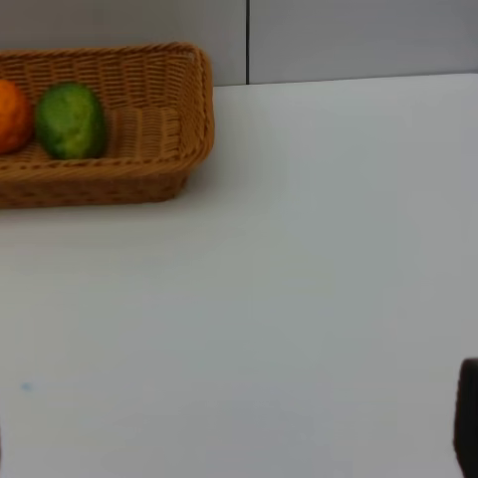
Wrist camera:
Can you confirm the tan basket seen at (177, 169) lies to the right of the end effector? No.
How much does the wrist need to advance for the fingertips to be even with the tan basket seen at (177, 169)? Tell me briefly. 36.5cm or so.
